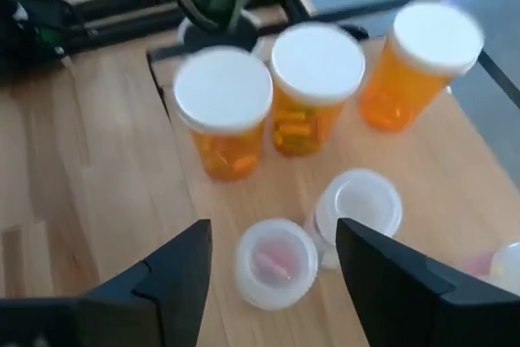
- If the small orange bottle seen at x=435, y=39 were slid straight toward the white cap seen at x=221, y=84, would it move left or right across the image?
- Left
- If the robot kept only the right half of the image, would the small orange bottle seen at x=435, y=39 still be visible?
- Yes
